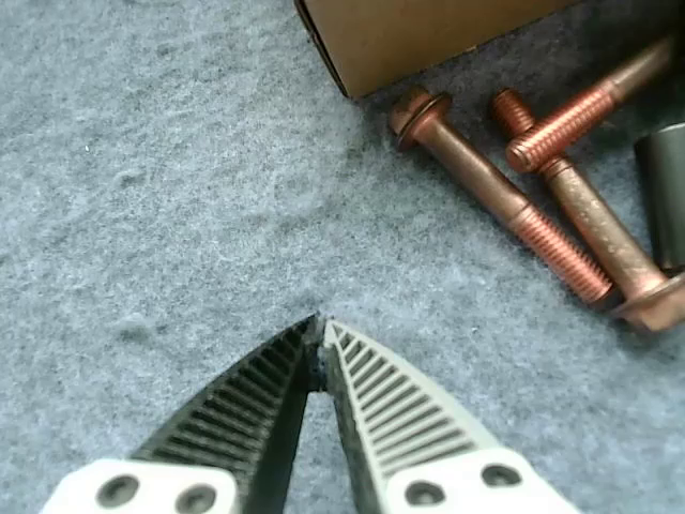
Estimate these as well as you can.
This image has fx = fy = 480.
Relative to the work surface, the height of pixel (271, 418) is 4.9 cm.
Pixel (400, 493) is 6.3 cm above the work surface.
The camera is 14.0 cm above the work surface.
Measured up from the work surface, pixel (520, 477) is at 5.6 cm.
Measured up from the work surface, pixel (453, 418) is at 4.4 cm.
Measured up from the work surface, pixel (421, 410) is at 4.3 cm.
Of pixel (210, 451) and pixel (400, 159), pixel (210, 451) is higher.
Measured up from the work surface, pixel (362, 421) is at 4.6 cm.
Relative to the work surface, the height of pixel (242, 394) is 4.5 cm.
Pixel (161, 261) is 0.0 cm above the work surface.
